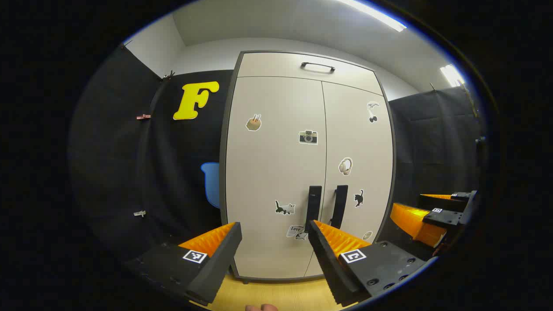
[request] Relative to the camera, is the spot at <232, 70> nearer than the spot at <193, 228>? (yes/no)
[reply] no
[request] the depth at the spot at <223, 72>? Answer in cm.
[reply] 77.5 centimetres
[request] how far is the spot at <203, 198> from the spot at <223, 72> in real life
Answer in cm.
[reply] 95.5 centimetres
